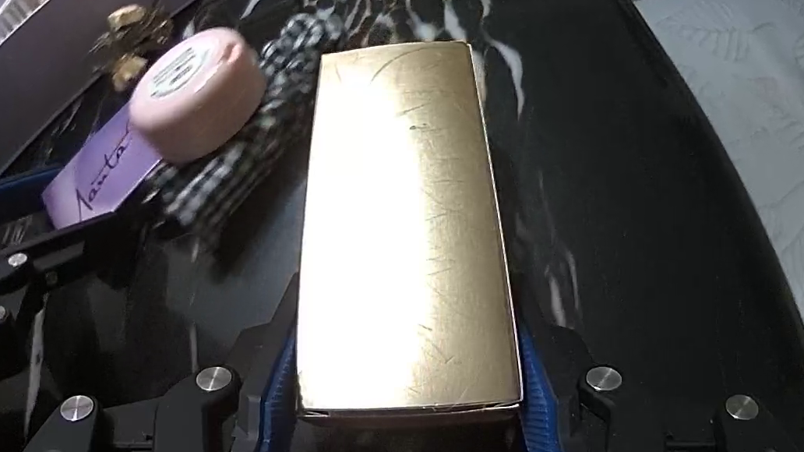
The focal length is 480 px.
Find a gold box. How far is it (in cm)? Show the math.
Pixel: (403, 286)
Edge pixels: (303, 238), (499, 228)
Size in the image = √((499 - 303)² + (238 - 228)²) = 196 px
Actual size ≈ 4.3 cm
Distance = focal length × actual size / size in the image = 480 × 4.3 / 196 = 10.5 cm
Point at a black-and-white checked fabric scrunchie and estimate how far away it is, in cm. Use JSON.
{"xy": [205, 191], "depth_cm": 14.6}
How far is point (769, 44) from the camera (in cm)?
47.4
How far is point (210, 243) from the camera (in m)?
0.156
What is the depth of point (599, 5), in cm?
19.3
